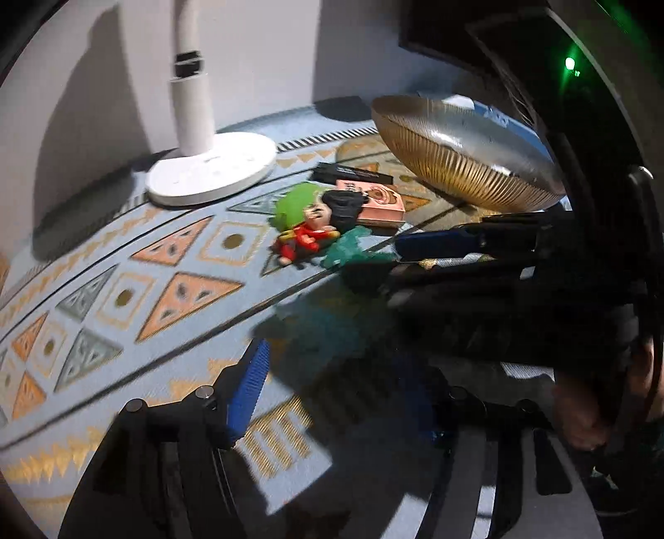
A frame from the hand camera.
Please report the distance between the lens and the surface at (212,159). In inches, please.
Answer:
~9.4 in
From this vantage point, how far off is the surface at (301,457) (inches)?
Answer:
~4.0 in
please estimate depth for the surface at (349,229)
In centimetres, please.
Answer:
~17.3 cm
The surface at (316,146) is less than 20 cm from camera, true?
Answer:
no
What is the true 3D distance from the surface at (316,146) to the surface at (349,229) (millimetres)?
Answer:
~192 mm
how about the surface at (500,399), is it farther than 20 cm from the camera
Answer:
no
